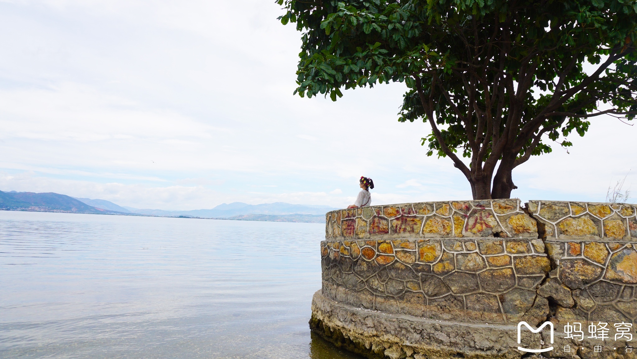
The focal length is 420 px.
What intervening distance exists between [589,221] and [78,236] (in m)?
32.4

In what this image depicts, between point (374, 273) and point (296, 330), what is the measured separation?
2.49m

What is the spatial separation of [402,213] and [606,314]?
234 centimetres

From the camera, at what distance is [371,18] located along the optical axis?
229 inches

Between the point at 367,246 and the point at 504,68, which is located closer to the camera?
the point at 367,246

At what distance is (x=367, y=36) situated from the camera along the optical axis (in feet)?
20.7

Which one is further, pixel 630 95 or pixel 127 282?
pixel 127 282

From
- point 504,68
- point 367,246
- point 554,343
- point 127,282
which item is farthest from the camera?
point 127,282

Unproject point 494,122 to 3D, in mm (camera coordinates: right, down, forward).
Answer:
(3263, -1045, 7781)

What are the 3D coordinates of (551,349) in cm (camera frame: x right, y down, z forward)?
(242, 177, 437)

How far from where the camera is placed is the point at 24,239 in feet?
79.9

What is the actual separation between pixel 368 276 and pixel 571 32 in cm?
438

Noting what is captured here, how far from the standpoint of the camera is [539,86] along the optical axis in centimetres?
830

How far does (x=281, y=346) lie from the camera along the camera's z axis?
20.1ft

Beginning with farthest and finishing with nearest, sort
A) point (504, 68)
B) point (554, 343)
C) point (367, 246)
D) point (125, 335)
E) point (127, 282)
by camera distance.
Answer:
point (127, 282) → point (504, 68) → point (125, 335) → point (367, 246) → point (554, 343)

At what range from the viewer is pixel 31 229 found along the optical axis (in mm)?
34594

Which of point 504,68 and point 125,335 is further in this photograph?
point 504,68

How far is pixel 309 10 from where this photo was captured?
6938 mm

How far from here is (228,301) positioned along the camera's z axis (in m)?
9.73

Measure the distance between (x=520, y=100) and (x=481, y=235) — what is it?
3640 mm

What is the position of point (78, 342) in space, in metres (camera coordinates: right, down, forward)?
(-3.48, 2.36, 6.11)

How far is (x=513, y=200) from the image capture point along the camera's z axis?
187 inches

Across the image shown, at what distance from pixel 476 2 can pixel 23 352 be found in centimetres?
733
